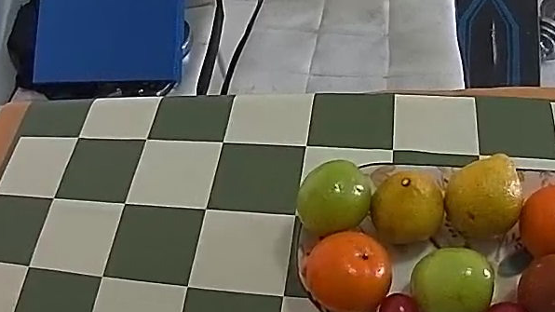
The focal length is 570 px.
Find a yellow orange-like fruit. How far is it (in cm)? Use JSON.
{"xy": [406, 207], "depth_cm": 41.3}
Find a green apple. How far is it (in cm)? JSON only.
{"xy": [335, 195], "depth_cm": 41.2}
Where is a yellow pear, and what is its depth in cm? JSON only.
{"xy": [484, 195], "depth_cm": 40.8}
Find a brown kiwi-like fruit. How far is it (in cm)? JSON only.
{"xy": [552, 292], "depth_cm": 36.8}
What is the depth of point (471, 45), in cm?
144.8
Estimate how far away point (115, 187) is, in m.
0.51
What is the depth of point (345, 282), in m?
0.38
